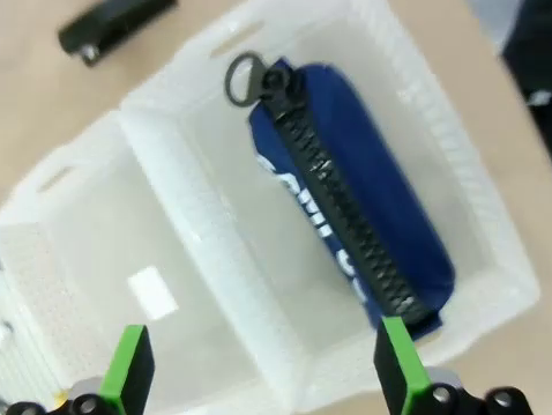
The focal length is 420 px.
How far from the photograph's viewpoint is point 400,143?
0.334 m

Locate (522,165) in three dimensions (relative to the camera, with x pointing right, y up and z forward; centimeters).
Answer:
(21.0, 3.6, 31.3)

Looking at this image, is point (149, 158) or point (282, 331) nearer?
point (149, 158)

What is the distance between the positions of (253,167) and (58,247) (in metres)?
0.245

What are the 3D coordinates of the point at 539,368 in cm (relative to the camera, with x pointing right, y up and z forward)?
(25.4, -15.2, 32.5)

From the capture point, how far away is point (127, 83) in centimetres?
38.1

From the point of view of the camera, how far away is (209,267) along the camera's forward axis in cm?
31.3

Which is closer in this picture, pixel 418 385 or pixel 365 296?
pixel 418 385

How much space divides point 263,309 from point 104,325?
19.9 centimetres

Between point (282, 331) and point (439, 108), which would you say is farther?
point (282, 331)

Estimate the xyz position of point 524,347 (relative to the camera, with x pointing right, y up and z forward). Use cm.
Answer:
(23.3, -12.9, 32.8)

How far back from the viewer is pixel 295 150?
0.901ft

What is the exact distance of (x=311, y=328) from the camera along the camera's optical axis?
14.46 inches

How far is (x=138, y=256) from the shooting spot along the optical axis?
1.319 feet

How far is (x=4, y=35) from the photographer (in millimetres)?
409

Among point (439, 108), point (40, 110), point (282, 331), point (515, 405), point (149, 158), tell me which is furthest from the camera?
point (40, 110)

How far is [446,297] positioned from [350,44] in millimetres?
217

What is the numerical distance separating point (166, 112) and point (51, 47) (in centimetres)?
18.4

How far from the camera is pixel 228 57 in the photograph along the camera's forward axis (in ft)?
1.044

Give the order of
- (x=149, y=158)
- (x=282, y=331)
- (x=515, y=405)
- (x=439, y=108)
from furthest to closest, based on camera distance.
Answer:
(x=282, y=331) > (x=149, y=158) > (x=439, y=108) > (x=515, y=405)

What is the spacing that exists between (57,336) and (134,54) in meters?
0.300

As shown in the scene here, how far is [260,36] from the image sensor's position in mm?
309

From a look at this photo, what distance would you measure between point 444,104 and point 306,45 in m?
0.136
